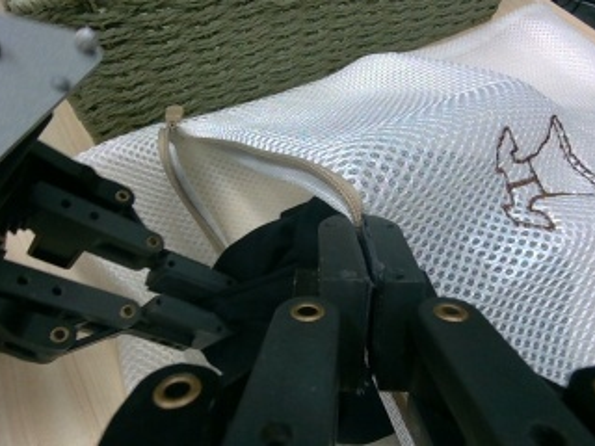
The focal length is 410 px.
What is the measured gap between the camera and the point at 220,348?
175 millimetres

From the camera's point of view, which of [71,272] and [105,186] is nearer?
[105,186]

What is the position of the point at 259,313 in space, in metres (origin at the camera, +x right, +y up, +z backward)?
(-0.016, -0.038, -0.170)

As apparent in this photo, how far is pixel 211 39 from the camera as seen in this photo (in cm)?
24.9

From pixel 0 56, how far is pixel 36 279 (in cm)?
7.0

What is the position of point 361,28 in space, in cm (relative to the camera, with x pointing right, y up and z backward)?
(5.0, 15.0, -30.8)

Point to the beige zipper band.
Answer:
[264, 155]

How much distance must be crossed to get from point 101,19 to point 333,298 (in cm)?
20.4

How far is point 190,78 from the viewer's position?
0.262m

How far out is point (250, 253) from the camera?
0.615 ft

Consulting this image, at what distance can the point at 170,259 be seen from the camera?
6.83 inches

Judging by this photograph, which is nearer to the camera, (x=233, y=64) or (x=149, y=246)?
(x=149, y=246)

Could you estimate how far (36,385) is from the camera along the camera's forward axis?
21.5 centimetres

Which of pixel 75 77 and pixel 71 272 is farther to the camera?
pixel 71 272

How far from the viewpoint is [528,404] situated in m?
0.049

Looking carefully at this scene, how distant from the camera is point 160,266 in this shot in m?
0.173

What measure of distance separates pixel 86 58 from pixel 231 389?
10.0 centimetres

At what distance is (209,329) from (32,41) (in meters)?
0.113
